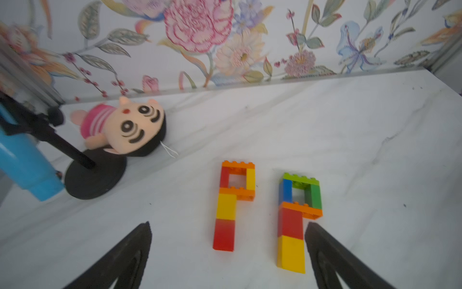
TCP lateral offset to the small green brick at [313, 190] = 15 cm right
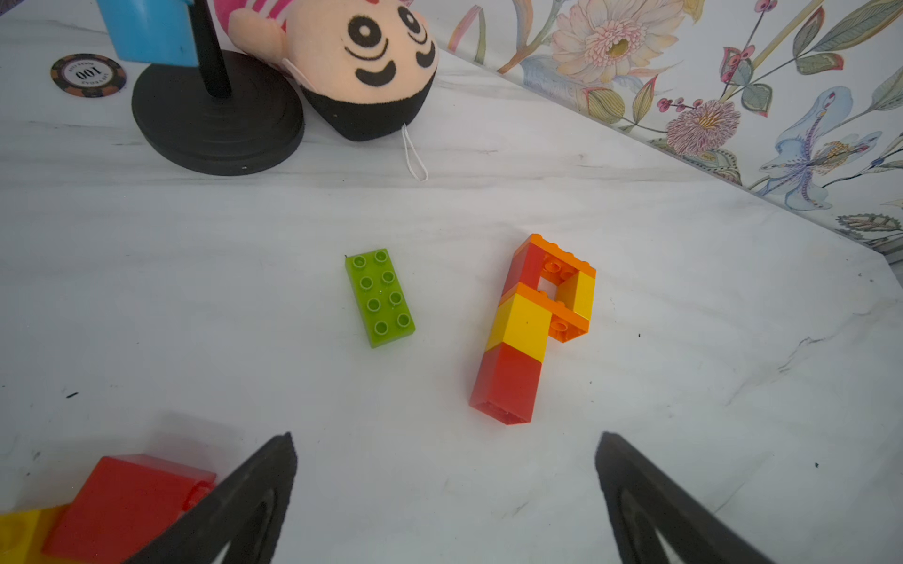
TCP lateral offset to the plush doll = 6 cm left
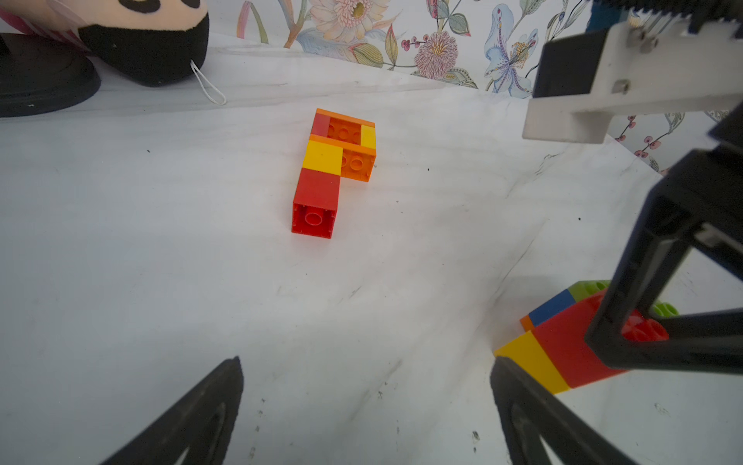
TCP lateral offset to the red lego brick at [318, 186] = 4 cm left
